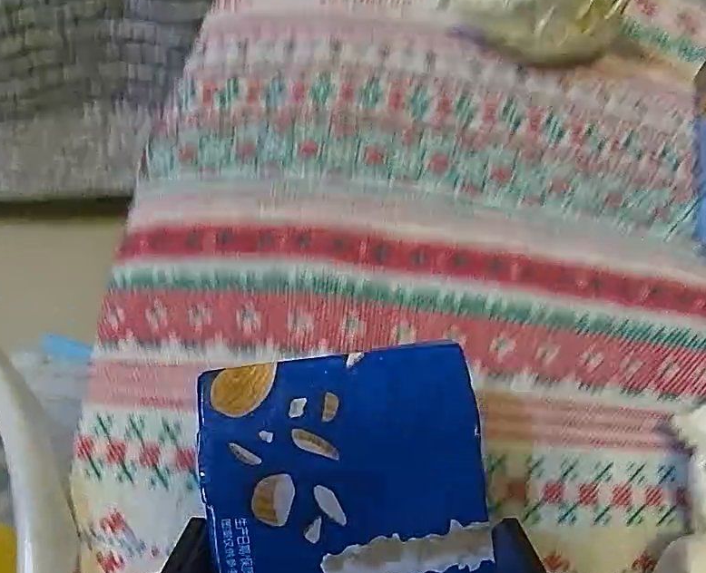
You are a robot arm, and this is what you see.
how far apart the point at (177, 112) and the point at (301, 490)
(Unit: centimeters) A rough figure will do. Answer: The distance is about 15 centimeters.
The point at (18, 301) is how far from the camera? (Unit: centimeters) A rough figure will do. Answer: Approximately 50 centimeters.
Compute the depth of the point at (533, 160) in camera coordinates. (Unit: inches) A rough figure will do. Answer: I'd say 7 inches.
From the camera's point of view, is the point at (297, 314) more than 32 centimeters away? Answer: No
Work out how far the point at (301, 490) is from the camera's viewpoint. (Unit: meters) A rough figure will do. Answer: The depth is 0.10 meters.
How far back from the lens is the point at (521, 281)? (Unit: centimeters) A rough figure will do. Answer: About 16 centimeters from the camera.
